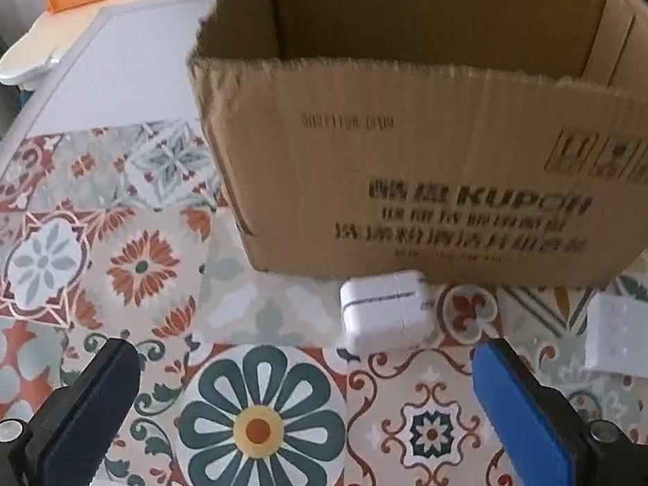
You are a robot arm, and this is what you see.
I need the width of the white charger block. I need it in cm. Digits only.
4.3
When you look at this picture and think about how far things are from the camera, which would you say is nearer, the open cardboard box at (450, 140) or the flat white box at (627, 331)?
open cardboard box
